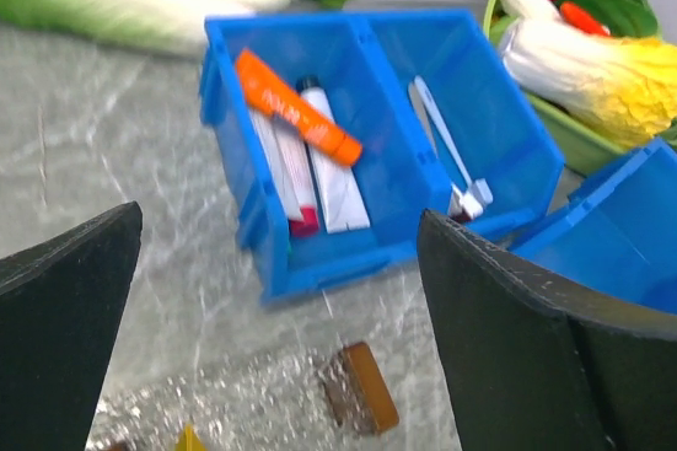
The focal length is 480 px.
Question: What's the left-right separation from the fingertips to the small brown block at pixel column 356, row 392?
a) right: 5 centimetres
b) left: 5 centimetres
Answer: a

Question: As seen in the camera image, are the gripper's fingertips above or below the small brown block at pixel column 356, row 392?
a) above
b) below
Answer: a

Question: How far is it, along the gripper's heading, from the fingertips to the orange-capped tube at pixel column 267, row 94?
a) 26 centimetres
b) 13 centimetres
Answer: a

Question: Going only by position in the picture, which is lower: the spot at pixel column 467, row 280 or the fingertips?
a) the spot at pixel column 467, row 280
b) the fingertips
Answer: a

